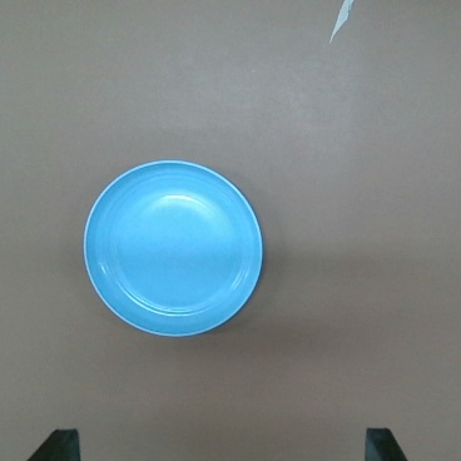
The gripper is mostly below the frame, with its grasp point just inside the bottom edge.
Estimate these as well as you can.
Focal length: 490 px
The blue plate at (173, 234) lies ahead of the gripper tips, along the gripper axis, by 15 in.
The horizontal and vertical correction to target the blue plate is 3 in to the left and 2 in up.
